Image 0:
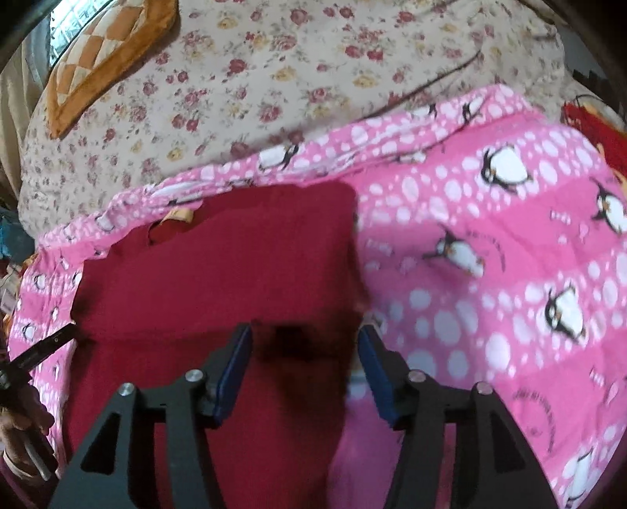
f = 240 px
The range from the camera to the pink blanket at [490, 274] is 138mm.
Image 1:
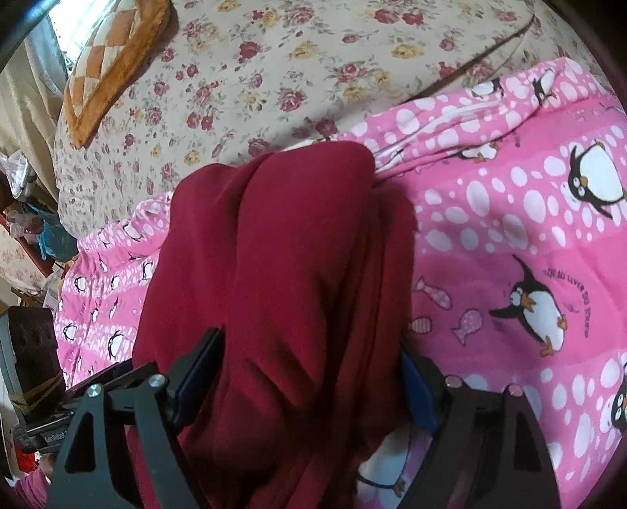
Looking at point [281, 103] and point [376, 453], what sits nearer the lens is point [376, 453].
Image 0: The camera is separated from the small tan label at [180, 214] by 271mm.
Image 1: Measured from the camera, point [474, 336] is 90mm away.
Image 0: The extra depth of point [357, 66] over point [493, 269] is 70mm.
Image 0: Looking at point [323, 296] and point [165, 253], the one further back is point [165, 253].
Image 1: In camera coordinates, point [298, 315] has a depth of 88mm.
